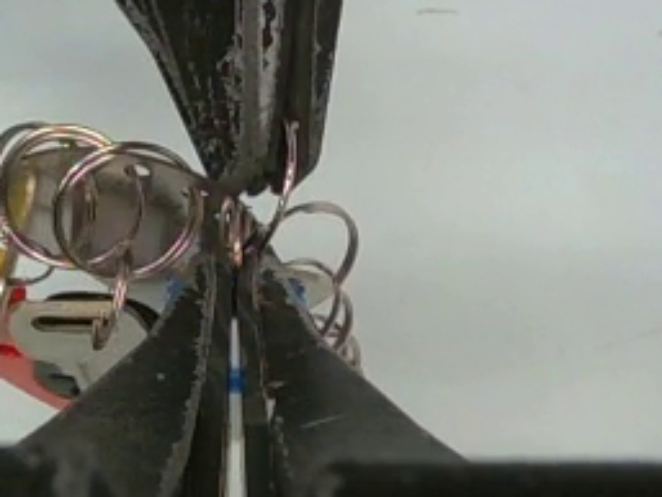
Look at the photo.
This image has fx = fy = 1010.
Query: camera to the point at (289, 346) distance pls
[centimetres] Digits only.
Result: 10.6
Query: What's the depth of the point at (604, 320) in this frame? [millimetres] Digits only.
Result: 504
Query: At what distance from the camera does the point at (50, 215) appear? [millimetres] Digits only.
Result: 156
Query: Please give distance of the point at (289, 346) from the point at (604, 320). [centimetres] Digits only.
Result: 42.1
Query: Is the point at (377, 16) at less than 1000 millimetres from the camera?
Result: yes
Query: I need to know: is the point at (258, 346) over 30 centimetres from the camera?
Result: no
